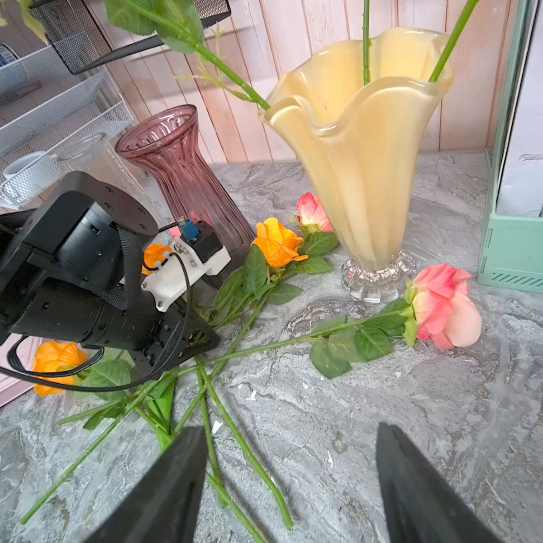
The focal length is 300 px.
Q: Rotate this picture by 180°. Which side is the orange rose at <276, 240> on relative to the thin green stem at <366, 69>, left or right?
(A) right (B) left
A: (A)
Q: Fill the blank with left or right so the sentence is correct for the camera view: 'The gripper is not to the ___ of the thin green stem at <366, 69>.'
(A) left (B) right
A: (B)
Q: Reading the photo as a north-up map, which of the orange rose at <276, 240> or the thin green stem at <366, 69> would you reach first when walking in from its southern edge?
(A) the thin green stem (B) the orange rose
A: (B)
